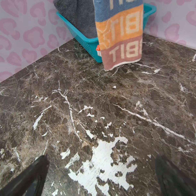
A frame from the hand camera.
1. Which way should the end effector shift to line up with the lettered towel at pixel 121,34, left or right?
Right, I think.
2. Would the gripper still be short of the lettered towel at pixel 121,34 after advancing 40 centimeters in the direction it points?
No
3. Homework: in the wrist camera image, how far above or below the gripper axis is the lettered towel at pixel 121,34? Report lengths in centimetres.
Approximately 9.8 centimeters up.
